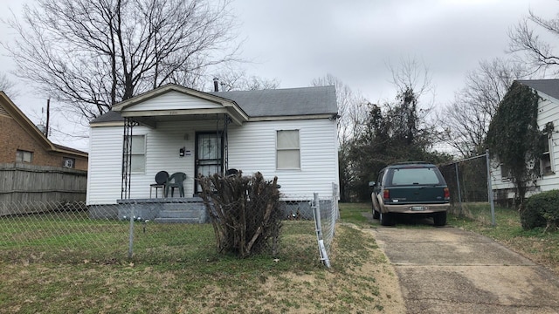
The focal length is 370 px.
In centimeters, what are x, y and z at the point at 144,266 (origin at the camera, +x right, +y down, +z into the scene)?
(-181, 147, 499)

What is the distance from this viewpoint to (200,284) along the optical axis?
14.1 feet

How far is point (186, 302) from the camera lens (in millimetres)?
3900

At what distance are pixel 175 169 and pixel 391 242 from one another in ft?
25.0

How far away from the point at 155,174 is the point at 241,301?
933cm

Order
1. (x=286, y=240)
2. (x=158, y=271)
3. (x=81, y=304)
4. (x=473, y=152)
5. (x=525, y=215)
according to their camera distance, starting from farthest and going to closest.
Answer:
(x=473, y=152) → (x=525, y=215) → (x=286, y=240) → (x=158, y=271) → (x=81, y=304)

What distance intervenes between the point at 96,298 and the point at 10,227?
6.74m

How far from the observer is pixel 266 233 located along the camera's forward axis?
5.28 m

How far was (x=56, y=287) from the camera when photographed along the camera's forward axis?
168 inches

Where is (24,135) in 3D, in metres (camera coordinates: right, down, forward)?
(-12.53, -1.05, 18.23)

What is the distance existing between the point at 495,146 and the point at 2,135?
21.0 meters

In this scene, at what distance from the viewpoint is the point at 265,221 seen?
515 cm

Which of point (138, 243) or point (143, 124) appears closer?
point (138, 243)

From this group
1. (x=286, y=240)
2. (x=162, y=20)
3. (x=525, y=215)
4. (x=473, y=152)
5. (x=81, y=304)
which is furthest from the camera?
(x=473, y=152)

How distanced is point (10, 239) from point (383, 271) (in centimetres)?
687

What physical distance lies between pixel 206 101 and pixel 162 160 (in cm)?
297

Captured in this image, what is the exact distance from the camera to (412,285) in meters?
4.95

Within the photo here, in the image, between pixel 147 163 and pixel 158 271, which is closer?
pixel 158 271

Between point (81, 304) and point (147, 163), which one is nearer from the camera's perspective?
point (81, 304)

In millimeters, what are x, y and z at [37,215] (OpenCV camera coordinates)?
(-7454, 1813, 11438)

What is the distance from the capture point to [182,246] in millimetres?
6172

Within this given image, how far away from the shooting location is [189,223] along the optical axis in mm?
9664

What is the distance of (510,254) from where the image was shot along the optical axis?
626 cm
